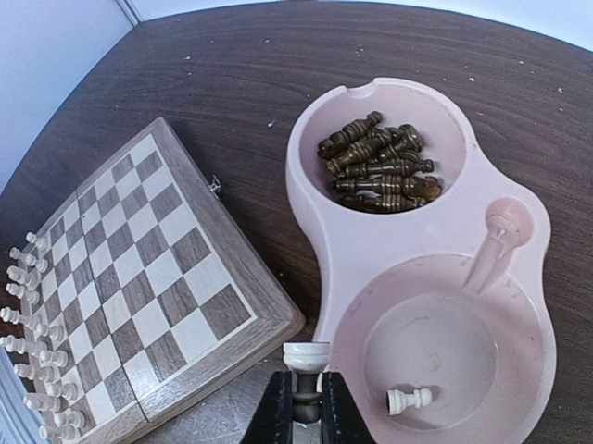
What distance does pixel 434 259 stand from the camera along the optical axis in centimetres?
16.9

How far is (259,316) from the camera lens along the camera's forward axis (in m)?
0.202

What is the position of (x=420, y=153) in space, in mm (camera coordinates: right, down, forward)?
(101, -57, 251)

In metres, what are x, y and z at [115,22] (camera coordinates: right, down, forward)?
(-0.502, -0.534, 0.631)

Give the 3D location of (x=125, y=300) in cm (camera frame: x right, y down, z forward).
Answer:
(-14.8, 6.8, 23.2)

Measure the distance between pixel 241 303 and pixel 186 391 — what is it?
0.077 m

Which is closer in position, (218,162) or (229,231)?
(229,231)

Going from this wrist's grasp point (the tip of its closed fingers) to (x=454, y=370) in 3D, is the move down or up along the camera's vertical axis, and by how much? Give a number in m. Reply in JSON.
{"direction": "down", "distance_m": 0.042}

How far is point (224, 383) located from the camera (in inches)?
8.00

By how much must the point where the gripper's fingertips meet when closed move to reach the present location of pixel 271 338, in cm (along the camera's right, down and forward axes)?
(-2.1, 2.2, 10.2)

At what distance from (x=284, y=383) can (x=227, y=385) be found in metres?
0.154

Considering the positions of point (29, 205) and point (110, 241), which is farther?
point (29, 205)

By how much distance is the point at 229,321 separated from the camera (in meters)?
0.205

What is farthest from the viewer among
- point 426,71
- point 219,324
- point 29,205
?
point 29,205

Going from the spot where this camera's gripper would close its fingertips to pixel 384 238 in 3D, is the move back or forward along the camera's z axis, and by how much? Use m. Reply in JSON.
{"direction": "forward", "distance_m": 0.086}

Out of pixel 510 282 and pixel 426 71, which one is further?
pixel 426 71

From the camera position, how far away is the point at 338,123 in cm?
25.6

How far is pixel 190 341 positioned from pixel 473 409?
0.198 m

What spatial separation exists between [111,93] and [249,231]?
43.3 cm

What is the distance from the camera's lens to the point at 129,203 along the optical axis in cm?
28.2

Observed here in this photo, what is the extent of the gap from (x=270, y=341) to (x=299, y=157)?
0.422ft

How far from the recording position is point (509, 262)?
0.503 ft

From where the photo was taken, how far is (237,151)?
0.309m

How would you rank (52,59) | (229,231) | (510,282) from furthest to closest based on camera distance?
(52,59)
(229,231)
(510,282)

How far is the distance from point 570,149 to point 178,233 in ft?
1.219

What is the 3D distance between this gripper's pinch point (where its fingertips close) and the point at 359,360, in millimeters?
100

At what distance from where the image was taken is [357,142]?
23.9 centimetres
